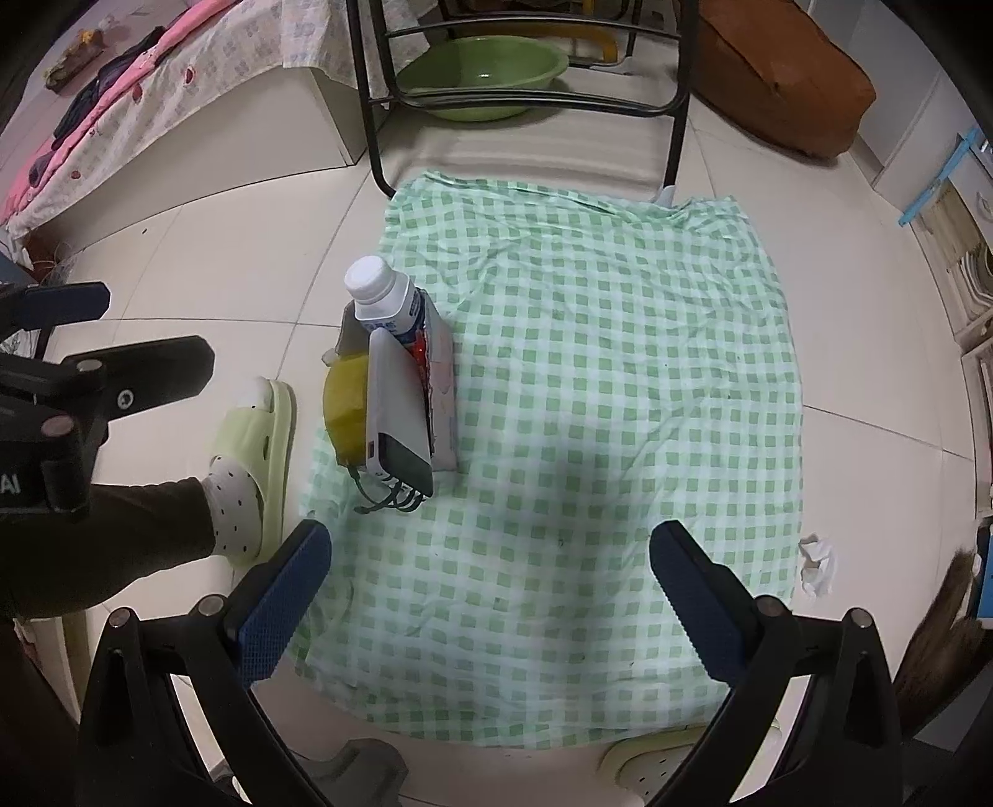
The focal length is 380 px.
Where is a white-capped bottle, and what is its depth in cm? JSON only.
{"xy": [382, 295], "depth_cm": 29.5}
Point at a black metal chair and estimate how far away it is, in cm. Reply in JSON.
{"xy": [528, 94], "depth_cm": 34.0}
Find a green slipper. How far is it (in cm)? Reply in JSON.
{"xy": [255, 460], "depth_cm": 37.5}
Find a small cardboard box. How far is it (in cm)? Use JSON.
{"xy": [444, 398], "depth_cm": 37.7}
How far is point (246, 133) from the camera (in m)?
0.451
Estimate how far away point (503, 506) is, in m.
0.389
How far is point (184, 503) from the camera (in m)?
0.278
